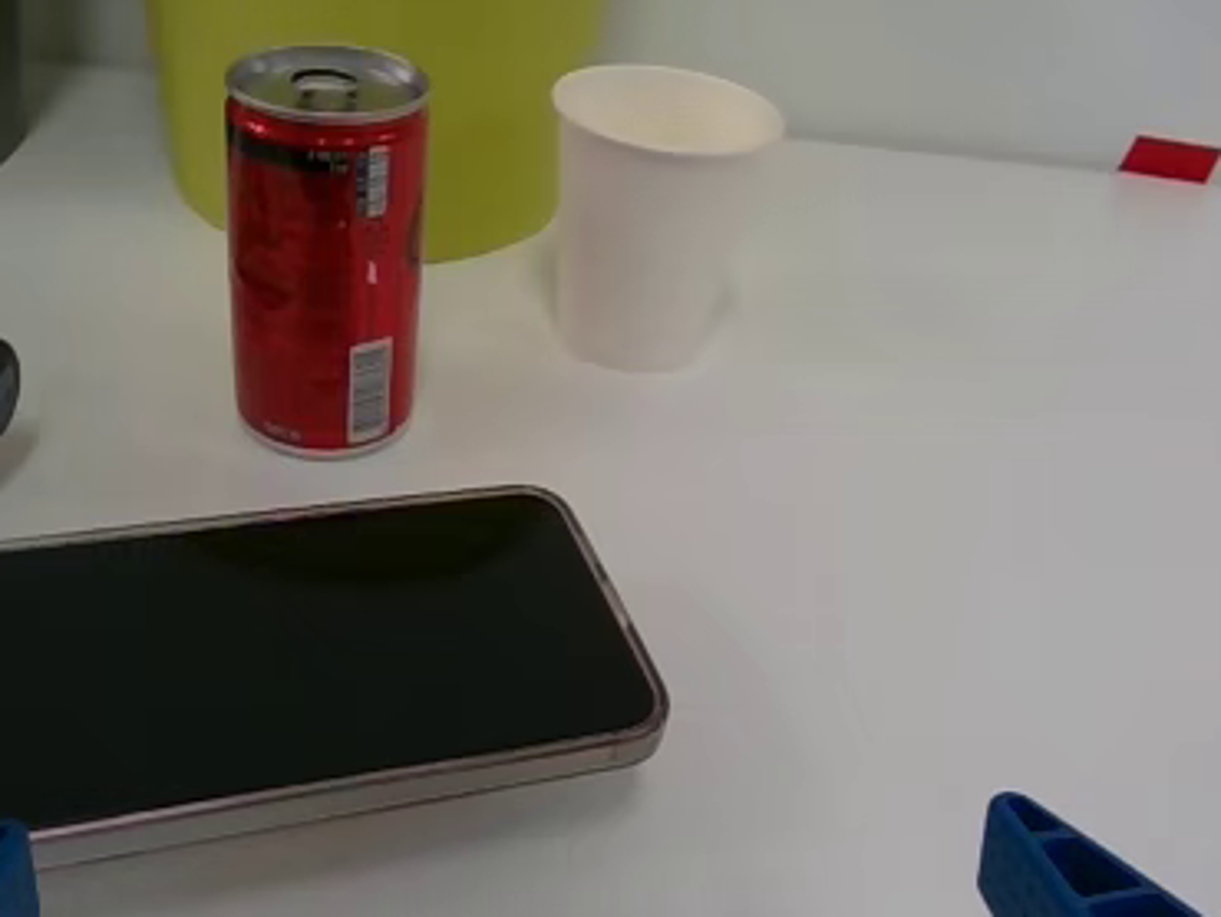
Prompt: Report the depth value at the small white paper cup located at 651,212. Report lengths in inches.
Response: It's about 15.2 in away.

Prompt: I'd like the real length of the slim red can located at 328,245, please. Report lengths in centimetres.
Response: around 11.2 cm

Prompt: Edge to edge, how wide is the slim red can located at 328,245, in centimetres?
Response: roughly 5.0 cm

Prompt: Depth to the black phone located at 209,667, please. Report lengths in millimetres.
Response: Close to 253 mm.

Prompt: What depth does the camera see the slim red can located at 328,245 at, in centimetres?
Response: Approximately 32.9 cm.

